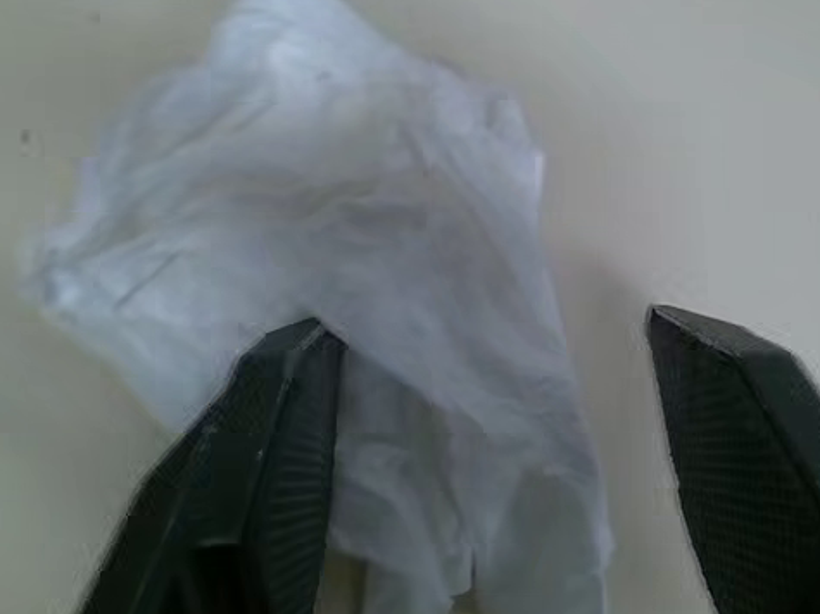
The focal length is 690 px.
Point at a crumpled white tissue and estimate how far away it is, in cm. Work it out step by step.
Location: (328, 280)
Endpoints: (157, 81), (612, 548)
Span in pixels = sqrt((612 - 157)**2 + (548 - 81)**2) = 652 px
True span ~ 9.4 cm
Distance = focal length * true span / span in pixels = 690 * 9.4 / 652 = 9.9 cm
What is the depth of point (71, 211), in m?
0.096
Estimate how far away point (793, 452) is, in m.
0.065
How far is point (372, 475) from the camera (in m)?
0.089
